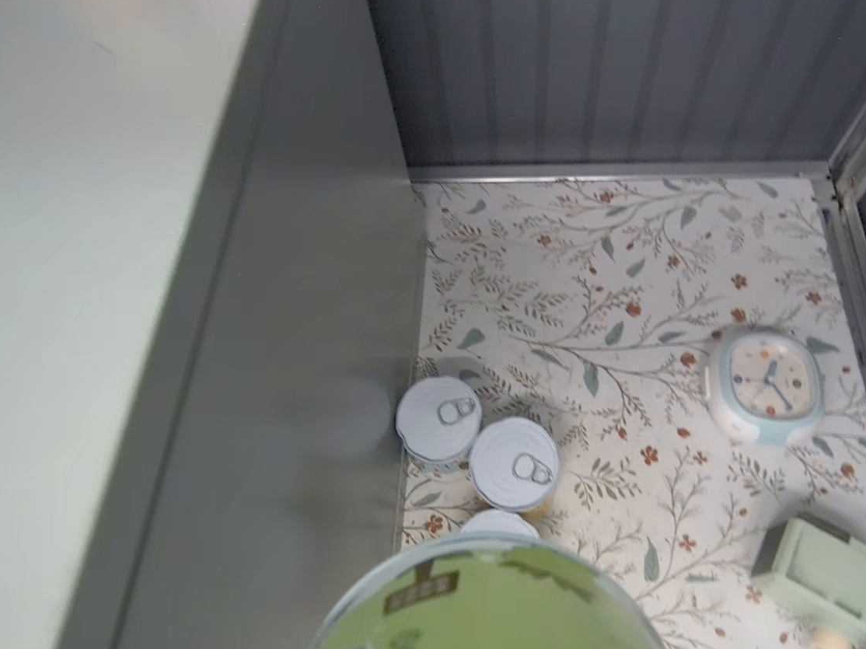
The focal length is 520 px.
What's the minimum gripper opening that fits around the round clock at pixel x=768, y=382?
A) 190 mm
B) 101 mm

B) 101 mm

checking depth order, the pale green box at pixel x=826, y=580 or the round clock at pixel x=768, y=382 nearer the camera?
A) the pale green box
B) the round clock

A) the pale green box

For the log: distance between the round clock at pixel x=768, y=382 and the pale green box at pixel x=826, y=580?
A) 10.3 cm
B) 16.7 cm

B) 16.7 cm

